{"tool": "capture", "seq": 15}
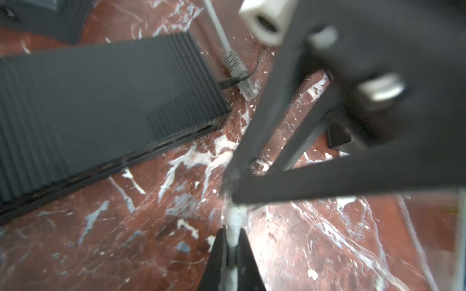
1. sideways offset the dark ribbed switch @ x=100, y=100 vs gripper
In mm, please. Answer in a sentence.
It's 68 mm to the left.
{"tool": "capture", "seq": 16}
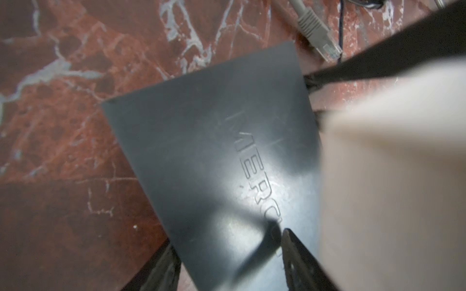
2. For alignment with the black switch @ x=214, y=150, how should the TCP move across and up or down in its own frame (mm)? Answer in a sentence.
That's 8 mm to the left and 50 mm up.
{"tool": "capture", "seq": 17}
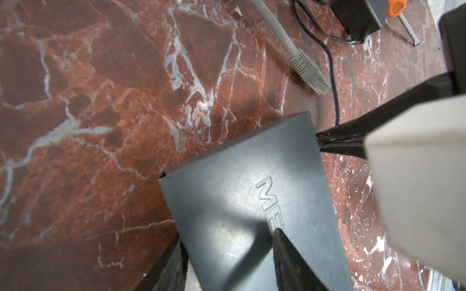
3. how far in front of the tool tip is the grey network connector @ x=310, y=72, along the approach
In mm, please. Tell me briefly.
83 mm in the pointing direction.
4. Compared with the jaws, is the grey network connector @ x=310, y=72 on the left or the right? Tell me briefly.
right
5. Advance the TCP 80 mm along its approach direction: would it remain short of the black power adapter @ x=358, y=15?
Yes
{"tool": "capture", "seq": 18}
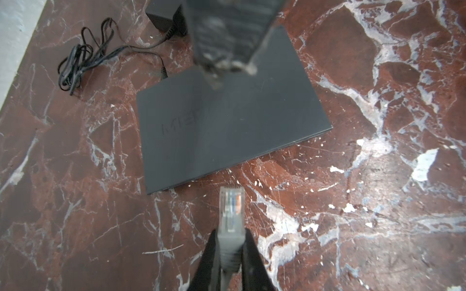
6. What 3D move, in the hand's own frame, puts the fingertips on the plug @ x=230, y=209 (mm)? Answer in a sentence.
The move is 0 mm to the right, 29 mm up and 7 mm back.
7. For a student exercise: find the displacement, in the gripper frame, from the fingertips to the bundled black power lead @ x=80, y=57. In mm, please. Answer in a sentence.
The bundled black power lead @ x=80, y=57 is 222 mm to the left, 87 mm up and 214 mm forward.
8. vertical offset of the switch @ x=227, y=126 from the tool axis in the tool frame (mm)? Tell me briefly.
39 mm up.
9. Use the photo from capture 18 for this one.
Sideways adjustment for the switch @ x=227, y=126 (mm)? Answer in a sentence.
That's 2 mm to the left.
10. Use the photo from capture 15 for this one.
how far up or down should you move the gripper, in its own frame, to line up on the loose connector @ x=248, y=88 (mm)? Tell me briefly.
Approximately 65 mm up.
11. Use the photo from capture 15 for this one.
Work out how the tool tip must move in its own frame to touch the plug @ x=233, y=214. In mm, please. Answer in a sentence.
The plug @ x=233, y=214 is 2 mm to the right, 21 mm up and 2 mm back.
